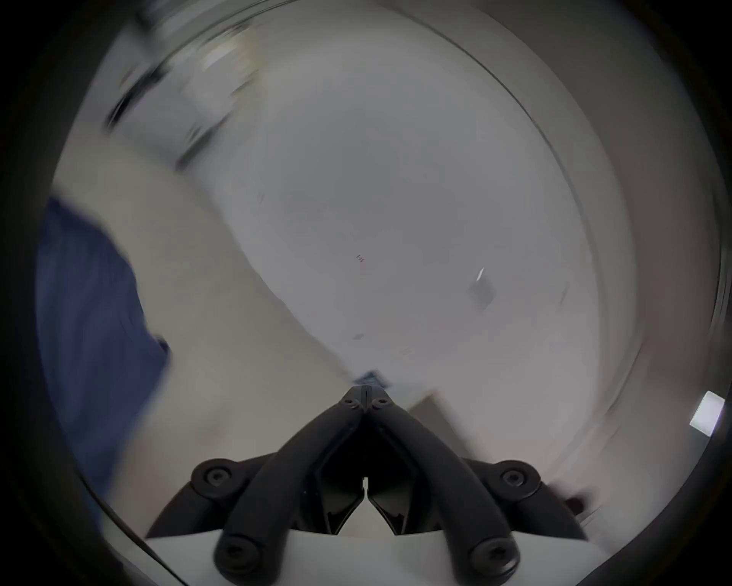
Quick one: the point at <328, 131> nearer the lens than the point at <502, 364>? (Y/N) Y.
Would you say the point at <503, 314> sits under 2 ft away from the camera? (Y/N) N.
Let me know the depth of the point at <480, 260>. About 4.0 ft.
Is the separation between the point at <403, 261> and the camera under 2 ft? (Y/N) N.
